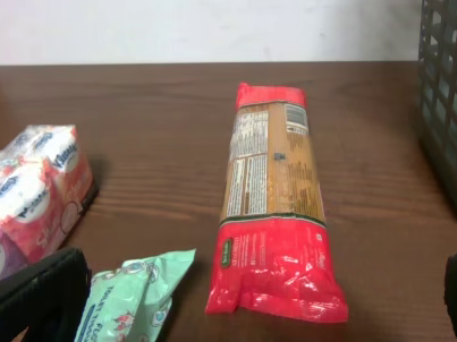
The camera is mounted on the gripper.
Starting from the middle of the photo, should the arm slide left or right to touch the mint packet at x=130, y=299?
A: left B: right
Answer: A
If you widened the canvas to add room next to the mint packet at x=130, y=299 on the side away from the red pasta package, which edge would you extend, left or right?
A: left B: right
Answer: A
